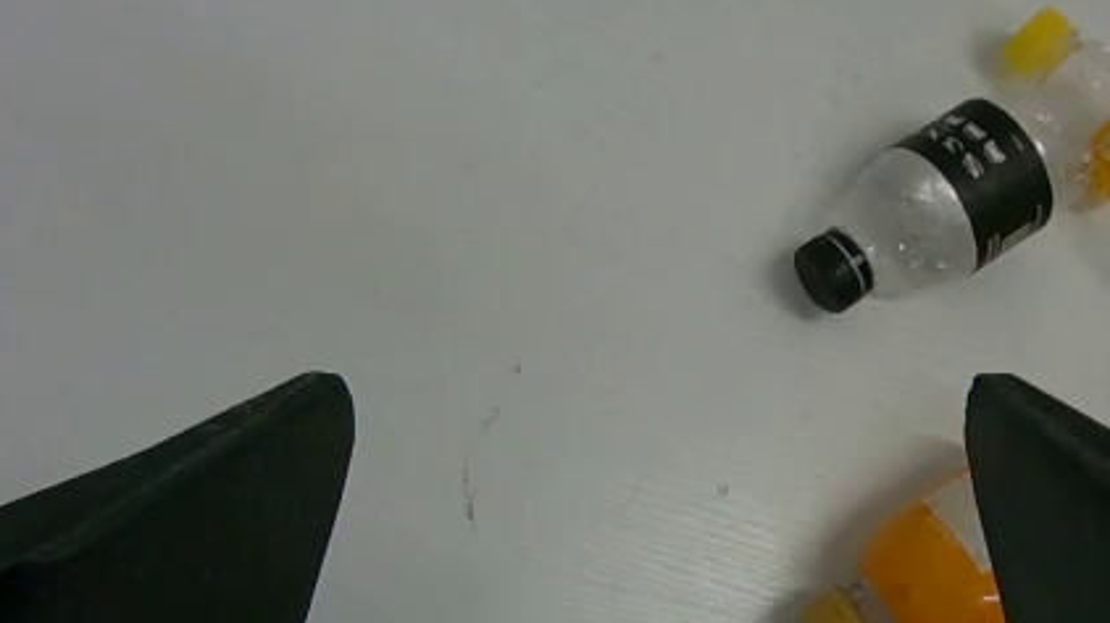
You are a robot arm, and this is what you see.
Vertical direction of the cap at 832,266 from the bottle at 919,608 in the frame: up
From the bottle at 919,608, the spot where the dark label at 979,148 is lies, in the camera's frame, 3.7 centimeters to the right, 16.4 centimeters up and 5.9 centimeters forward.
